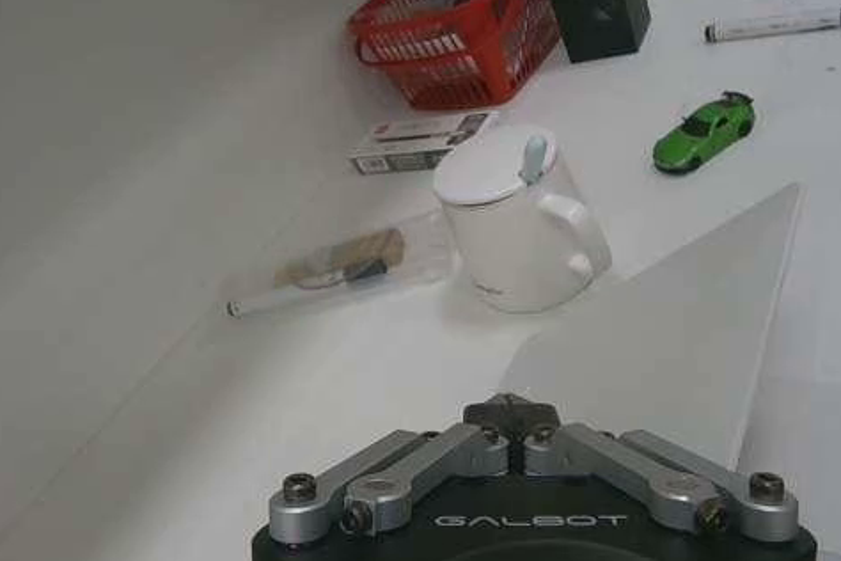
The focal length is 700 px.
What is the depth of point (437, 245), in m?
0.56
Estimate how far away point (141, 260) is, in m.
0.57
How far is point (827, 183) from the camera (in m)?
0.45
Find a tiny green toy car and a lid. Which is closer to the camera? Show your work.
Tiny green toy car: pixel (721, 121), depth ≈ 51.2 cm
Lid: pixel (479, 173), depth ≈ 43.1 cm
Compare the depths: 43.1 < 51.2
Answer: lid
